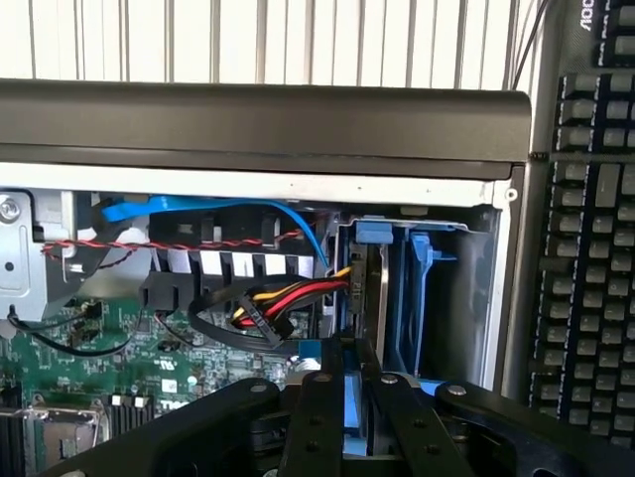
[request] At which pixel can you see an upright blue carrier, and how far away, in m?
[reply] (417, 299), 0.21 meters
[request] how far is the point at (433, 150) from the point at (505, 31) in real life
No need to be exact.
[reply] Around 0.24 meters
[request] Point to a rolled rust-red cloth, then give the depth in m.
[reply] This photo doesn't show any rolled rust-red cloth.
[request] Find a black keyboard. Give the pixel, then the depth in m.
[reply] (585, 249), 0.30 meters
